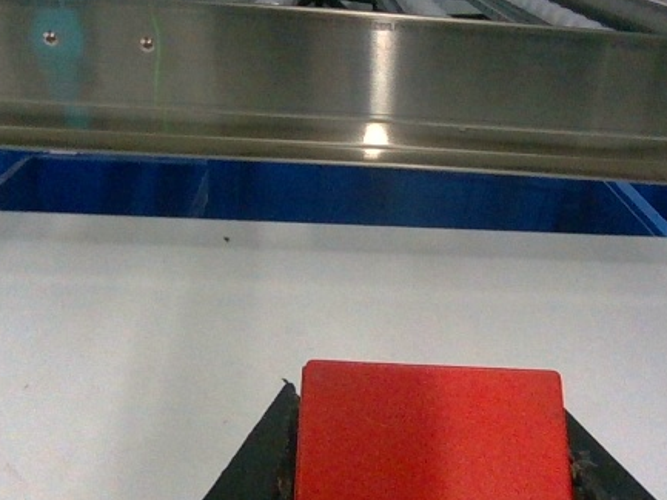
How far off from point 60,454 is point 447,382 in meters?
0.32

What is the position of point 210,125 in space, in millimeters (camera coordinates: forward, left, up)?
(407, 79, 80)

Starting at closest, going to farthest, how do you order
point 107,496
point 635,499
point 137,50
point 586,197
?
point 635,499, point 107,496, point 137,50, point 586,197

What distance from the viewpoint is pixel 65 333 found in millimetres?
405

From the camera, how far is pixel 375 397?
79 mm

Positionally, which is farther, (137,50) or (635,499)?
(137,50)

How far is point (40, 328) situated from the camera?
0.41 meters

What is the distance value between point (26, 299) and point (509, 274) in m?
0.35

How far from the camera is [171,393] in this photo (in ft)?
1.22

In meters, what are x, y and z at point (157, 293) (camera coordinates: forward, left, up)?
(0.439, 0.122, -0.031)

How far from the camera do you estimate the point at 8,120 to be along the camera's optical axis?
1.315ft

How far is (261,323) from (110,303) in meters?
0.10

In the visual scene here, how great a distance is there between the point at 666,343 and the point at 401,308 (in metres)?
0.19

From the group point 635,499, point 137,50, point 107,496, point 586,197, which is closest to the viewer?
point 635,499

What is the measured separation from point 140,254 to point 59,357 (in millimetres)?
107

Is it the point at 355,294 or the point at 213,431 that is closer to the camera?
the point at 213,431

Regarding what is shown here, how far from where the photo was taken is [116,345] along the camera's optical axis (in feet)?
1.31

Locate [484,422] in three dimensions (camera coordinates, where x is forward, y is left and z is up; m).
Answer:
(0.078, -0.019, -0.022)

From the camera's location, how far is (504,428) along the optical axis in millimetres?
78

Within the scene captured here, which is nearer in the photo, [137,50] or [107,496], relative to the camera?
[107,496]

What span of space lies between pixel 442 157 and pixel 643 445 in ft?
0.71

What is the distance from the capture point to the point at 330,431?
0.255ft

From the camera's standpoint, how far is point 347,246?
0.50 metres
